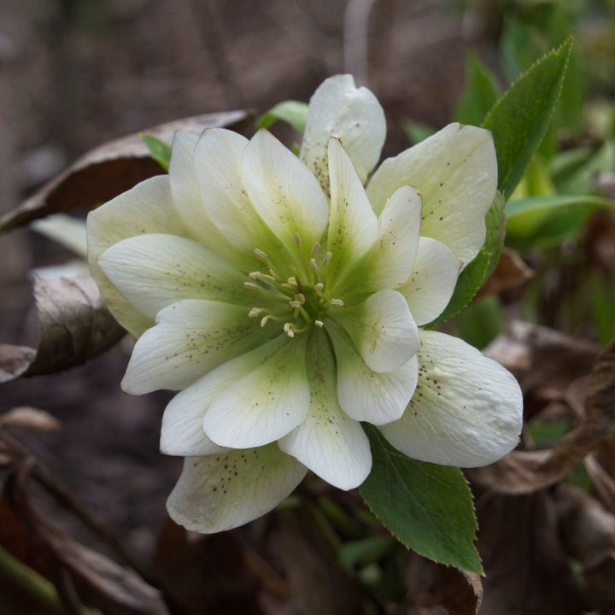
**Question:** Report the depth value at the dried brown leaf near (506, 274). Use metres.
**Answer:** 0.218 m

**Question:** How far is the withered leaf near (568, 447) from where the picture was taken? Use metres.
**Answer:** 0.201 m

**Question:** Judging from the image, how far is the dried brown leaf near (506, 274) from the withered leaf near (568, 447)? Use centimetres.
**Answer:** 3.6 cm

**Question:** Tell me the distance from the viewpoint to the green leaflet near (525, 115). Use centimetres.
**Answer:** 18.8 cm

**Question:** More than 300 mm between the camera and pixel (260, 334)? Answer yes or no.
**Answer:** No

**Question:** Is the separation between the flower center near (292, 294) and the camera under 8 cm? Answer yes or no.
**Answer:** No

